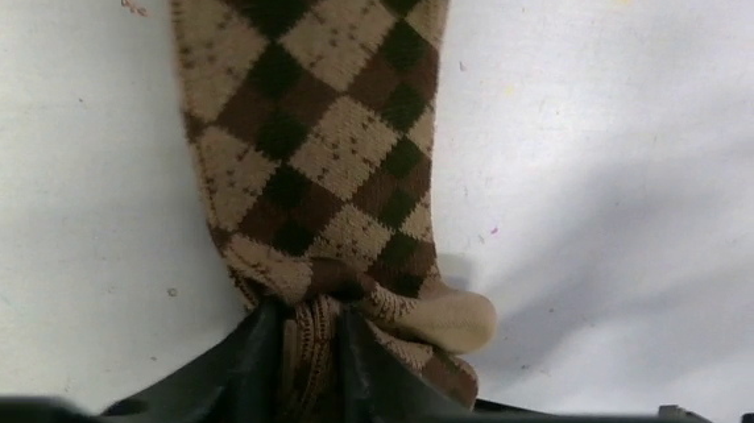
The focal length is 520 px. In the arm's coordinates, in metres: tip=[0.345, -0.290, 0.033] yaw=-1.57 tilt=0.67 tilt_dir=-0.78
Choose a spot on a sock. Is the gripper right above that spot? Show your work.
Sock: at (307, 34)
Going straight down, the gripper lands at: (309, 313)
Error right in the image ≈ 0.007 m
Error up in the image ≈ 0.074 m
Image right, in the arm's axes = (cos(yaw), sin(yaw)) = (cos(-1.57), sin(-1.57)) = (0.001, -1.000)
Image up, in the arm's axes = (-sin(yaw), cos(yaw)) = (1.000, 0.001)
Move = error right × image right + error up × image up = 0.007 × (0.001, -1.000) + 0.074 × (1.000, 0.001) = (0.074, -0.007) m
New position = tip + move = (0.345, -0.290) + (0.074, -0.007) = (0.419, -0.297) m
Distance to move = √(0.074² + (-0.007)²) = 0.074 m
Lined up (within 0.02 m)? 0.074 ≥ 0.02, so no
